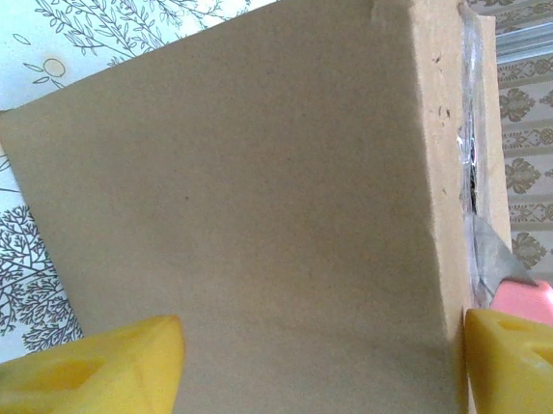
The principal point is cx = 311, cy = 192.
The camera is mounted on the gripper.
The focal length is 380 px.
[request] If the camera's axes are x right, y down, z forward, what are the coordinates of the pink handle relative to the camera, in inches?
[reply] (3.0, 1.5, 4.9)
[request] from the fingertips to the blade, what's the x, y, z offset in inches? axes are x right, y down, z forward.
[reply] (2.5, -0.4, 1.4)
